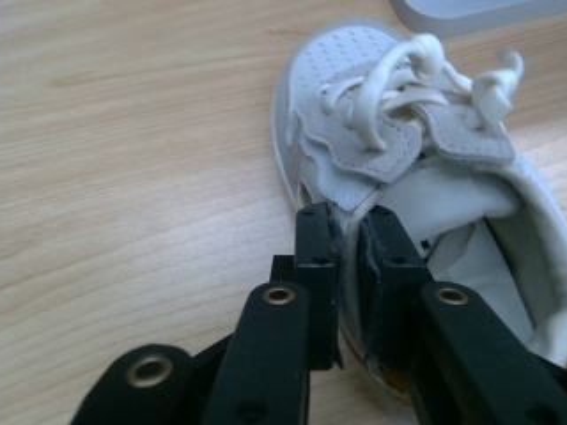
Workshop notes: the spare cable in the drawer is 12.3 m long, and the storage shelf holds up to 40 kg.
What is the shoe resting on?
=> A light wood-grain surface.
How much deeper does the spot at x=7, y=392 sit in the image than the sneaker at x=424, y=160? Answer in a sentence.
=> The spot at x=7, y=392 sits 4.6 cm further back.
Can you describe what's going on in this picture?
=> A black two-fingered gripper is closed around the side edge of a pale, lace-up sneaker. The shoe sits on a light surface with a wood grain, and part of a smooth, pale object shows at the top edge.
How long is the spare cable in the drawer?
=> The spare cable in the drawer is 12.3 m long.
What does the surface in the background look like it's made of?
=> Wood, or a wood-look laminate.
